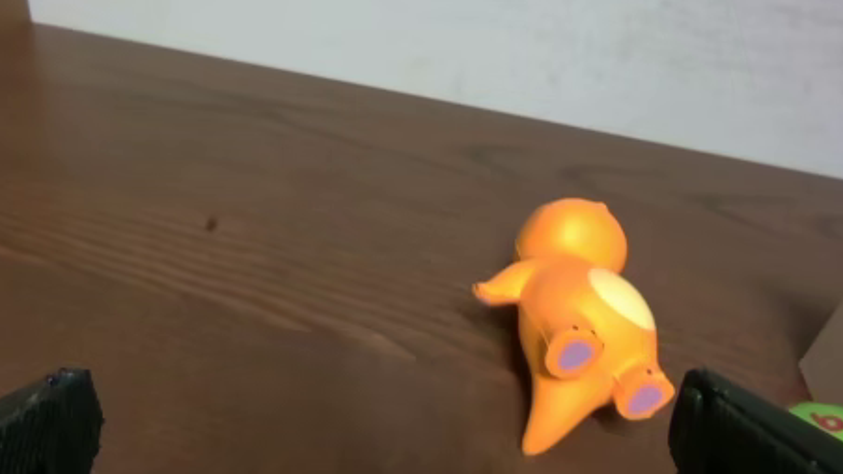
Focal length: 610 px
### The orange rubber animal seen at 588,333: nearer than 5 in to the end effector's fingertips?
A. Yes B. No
B.

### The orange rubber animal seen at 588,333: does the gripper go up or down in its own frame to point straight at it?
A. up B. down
B.

